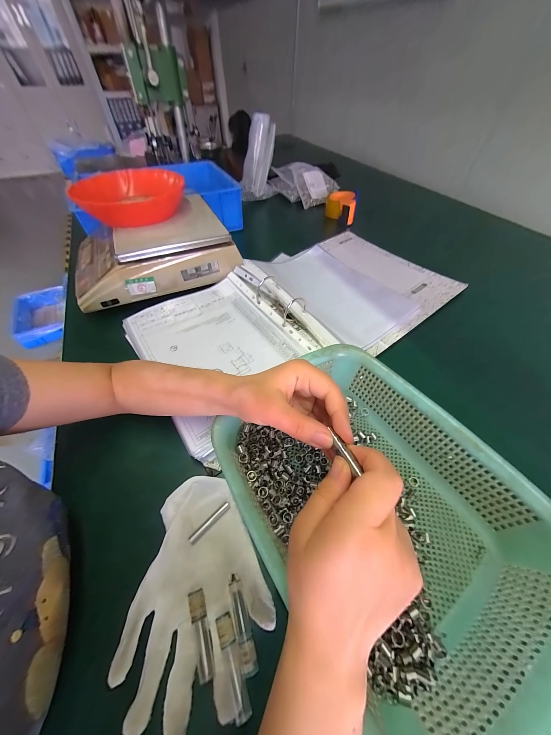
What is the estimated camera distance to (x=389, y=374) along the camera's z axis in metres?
0.292

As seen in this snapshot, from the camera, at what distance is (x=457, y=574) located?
22.9 centimetres

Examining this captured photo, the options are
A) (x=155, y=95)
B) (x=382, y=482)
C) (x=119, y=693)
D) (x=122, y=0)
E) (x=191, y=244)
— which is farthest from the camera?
(x=155, y=95)

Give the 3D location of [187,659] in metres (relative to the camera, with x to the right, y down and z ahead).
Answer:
(-0.073, 0.242, 0.198)

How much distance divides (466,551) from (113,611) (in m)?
0.348

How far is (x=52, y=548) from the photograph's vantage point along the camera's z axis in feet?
0.644

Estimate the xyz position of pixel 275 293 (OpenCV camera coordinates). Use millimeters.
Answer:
(1, -146, 471)

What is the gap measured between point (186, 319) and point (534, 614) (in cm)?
51.9

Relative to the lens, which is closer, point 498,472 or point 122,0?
point 498,472

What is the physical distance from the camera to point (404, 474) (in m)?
0.289

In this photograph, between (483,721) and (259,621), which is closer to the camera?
(483,721)

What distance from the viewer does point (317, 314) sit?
0.435m

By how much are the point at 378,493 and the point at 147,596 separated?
0.783 feet

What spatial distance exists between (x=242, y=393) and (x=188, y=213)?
0.492 metres

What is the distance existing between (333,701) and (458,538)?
19.9 cm

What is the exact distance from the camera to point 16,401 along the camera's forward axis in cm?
20.6

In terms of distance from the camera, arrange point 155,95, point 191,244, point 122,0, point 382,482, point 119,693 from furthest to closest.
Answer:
point 155,95
point 122,0
point 191,244
point 119,693
point 382,482

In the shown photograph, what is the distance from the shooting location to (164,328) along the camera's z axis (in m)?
0.419

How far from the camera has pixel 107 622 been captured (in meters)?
0.221

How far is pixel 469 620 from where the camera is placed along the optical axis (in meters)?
0.205

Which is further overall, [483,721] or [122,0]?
[122,0]

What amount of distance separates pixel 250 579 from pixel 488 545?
0.774 ft

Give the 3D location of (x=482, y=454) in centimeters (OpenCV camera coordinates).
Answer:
(20.0, 8.4, 23.0)
